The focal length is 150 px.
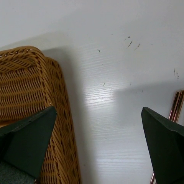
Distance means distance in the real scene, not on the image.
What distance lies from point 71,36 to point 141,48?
131 mm

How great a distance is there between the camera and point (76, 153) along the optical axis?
0.288 meters

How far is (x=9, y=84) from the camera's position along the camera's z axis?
0.334m

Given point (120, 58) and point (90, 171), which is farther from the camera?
point (90, 171)

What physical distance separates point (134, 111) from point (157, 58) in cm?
9.4

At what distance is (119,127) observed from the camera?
262 millimetres

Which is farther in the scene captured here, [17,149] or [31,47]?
[31,47]

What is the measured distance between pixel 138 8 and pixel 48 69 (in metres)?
0.178

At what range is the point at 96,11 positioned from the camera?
0.266 m

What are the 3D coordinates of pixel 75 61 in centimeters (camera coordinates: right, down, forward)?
(-2.9, -5.7, 28.5)

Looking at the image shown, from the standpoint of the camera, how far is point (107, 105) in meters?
0.267

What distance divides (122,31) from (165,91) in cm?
12.3

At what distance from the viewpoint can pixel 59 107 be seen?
0.261 metres

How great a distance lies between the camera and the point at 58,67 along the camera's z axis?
28.7 cm

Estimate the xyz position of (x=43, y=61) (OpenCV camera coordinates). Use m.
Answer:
(-0.074, -0.047, 0.239)

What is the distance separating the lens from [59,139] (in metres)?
0.241

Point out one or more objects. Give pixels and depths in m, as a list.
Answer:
- chopsticks (177, 105): 0.223 m
